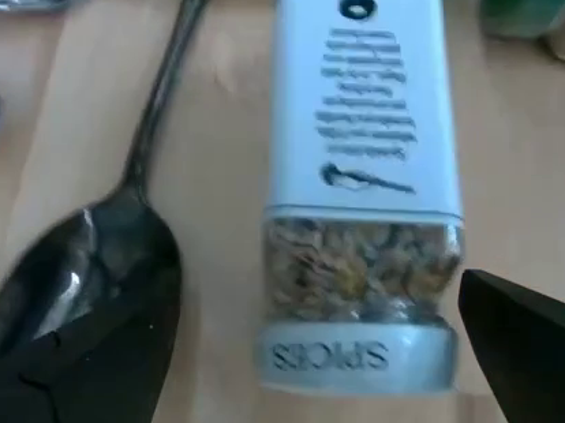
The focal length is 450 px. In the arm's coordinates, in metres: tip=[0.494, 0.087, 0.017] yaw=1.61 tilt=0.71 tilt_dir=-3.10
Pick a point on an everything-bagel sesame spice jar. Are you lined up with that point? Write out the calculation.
Everything-bagel sesame spice jar: at (359, 183)
Spot straight below the gripper: (331, 297)
Error right in the picture: about 0.004 m
Error up in the picture: about 0.020 m
Picture right, in the arm's axes = (cos(yaw), sin(yaw)) = (cos(1.61), sin(1.61)) = (-0.039, 0.999)
Picture up, in the arm's axes = (-sin(yaw), cos(yaw)) = (-0.999, -0.039)
Move = error right * picture right + error up * picture up = 0.004 * (-0.039, 0.999) + 0.020 * (-0.999, -0.039) = (-0.020, 0.003) m
Goal = tip + move = (0.494, 0.087) + (-0.020, 0.003) = (0.474, 0.090) m
Distance to move = sqrt((-0.020)^2 + 0.003^2) = 0.02022 m
Lined up (within 0.02 m)? 0.02022 >= 0.02, so no
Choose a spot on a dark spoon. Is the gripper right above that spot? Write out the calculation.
Dark spoon: at (79, 279)
Spot straight below the gripper: (331, 297)
Error right in the picture: about -0.059 m
Error up in the picture: about 0.002 m
Picture right, in the arm's axes = (cos(yaw), sin(yaw)) = (cos(1.61), sin(1.61)) = (-0.039, 0.999)
Picture up, in the arm's axes = (-sin(yaw), cos(yaw)) = (-0.999, -0.039)
Move = error right * picture right + error up * picture up = -0.059 * (-0.039, 0.999) + 0.002 * (-0.999, -0.039) = (0.000, -0.059) m
Goal = tip + move = (0.494, 0.087) + (0.000, -0.059) = (0.494, 0.028) m
Distance to move = sqrt(0.000^2 + (-0.059)^2) = 0.059 m
Lined up (within 0.02 m)? 0.059 >= 0.02, so no
